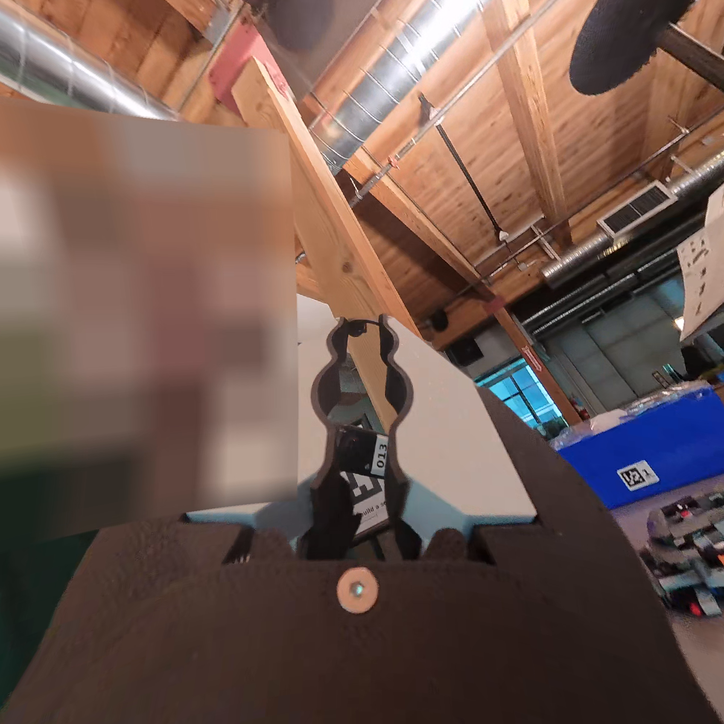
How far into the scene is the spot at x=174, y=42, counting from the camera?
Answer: 1790 mm.
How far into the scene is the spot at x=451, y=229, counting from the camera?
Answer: 4099 mm.
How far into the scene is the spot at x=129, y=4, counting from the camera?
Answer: 1625 mm.
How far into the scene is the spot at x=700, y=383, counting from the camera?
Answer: 499 mm.
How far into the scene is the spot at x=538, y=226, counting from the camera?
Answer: 4721 mm.
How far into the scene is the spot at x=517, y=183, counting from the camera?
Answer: 3815 mm.
